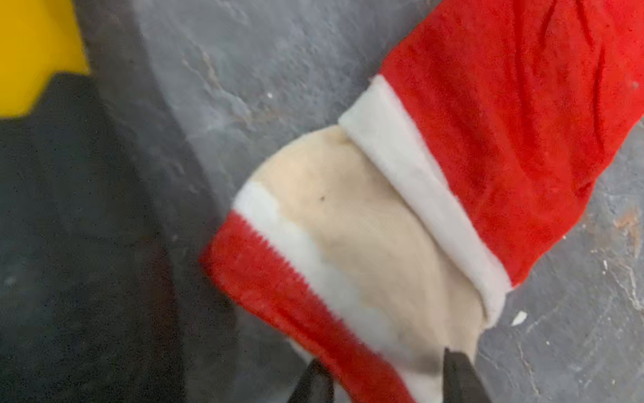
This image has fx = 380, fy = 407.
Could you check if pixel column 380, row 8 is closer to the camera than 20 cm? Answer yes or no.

Yes

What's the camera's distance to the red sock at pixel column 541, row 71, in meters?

Roughly 0.096 m

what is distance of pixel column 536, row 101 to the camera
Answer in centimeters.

Roughly 9.5 cm

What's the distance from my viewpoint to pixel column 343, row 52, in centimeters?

Roughly 9.3 cm

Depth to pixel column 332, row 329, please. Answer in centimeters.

Roughly 9.2 cm

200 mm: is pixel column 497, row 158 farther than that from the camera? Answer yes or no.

No

